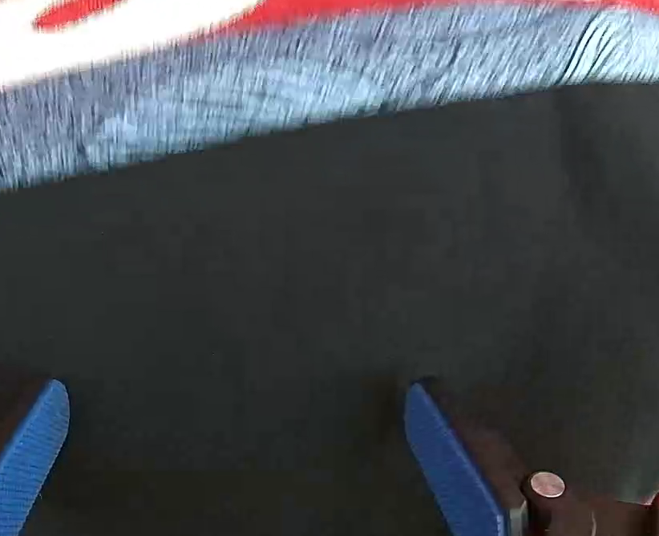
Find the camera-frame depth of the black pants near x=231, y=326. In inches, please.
5.1 in.
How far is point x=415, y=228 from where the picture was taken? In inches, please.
5.6 in.
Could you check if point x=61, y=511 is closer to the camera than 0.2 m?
Yes.
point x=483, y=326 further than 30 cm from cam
No.
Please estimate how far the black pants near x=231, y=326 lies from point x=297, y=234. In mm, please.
31 mm.
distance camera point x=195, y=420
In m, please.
0.123 m.
